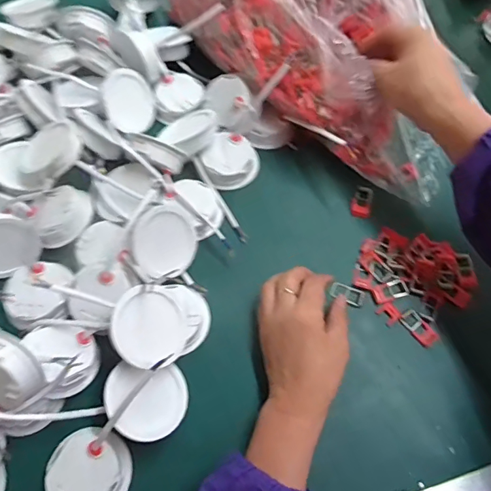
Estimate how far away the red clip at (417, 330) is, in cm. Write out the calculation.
Edge pixels: (407, 310), (436, 342)
Physical size ~ 4.2 cm
Size in the image = sqrt((436 - 407)**2 + (342 - 310)**2) = 43 px
Focal length ~ 440 px
Depth = focal length * physical size / size in the image = 440 * 4.2 / 43 = 43.0 cm
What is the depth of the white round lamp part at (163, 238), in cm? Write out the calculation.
Edge pixels: (161, 205), (161, 278)
Physical size ~ 7.2 cm
Size in the image = 278 - 205 = 73 px
Depth = focal length * physical size / size in the image = 440 * 7.2 / 73 = 43.4 cm
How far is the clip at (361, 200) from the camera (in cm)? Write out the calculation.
Edge pixels: (361, 186), (361, 218)
Physical size ~ 3.7 cm
Size in the image = 218 - 186 = 32 px
Depth = focal length * physical size / size in the image = 440 * 3.7 / 32 = 50.9 cm
